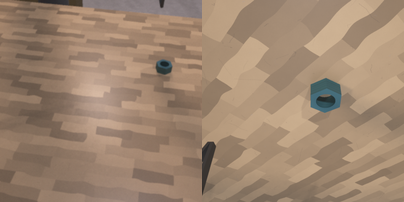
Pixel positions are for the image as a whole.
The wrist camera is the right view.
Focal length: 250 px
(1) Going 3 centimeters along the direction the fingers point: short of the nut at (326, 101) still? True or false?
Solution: True.
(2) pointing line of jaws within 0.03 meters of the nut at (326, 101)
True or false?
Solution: False.
